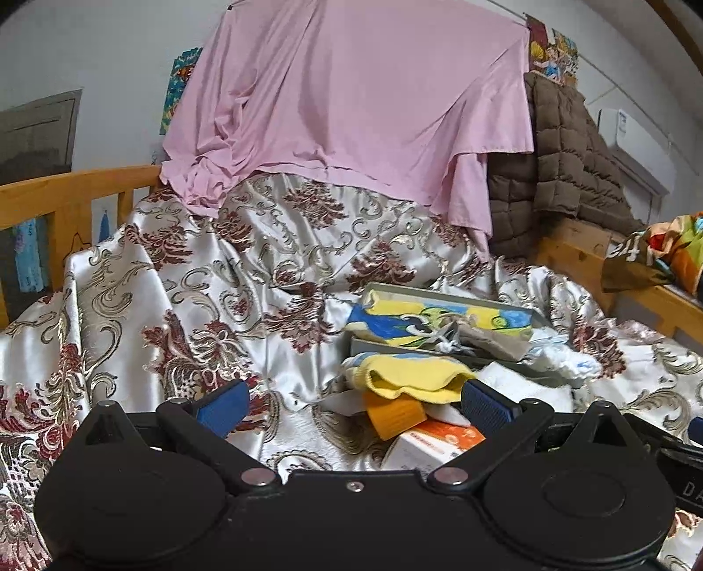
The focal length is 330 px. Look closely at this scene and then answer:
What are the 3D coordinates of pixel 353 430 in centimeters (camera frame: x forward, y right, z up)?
(30.1, -0.2, -12.3)

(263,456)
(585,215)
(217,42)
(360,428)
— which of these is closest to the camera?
(263,456)

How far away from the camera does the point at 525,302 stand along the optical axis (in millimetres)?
681

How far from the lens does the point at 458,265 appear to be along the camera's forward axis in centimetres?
81.6

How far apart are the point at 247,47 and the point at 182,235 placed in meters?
0.922

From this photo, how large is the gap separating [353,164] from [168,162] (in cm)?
59.8

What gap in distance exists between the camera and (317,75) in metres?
0.969

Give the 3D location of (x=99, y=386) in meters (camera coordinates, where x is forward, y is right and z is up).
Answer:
(0.192, -0.199, -0.065)

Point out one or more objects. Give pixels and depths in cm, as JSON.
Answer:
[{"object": "pink sheet", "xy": [352, 101], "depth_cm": 101.9}, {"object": "orange-white box", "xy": [435, 444], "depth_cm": 25.6}, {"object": "yellow sock", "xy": [413, 378], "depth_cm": 25.4}, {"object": "yellow-and-blue cloth", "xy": [396, 319], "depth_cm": 57.9}, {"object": "grey tray", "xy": [444, 295], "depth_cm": 65.0}]

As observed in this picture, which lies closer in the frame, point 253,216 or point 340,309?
point 340,309

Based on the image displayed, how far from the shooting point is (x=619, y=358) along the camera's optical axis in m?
0.432

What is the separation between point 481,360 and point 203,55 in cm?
133.2

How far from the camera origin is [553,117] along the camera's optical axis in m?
0.749

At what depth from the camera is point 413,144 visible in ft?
3.672

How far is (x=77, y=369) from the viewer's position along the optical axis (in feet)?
0.593

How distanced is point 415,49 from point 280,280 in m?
1.099

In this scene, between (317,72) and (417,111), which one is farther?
(417,111)

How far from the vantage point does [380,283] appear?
2.171ft
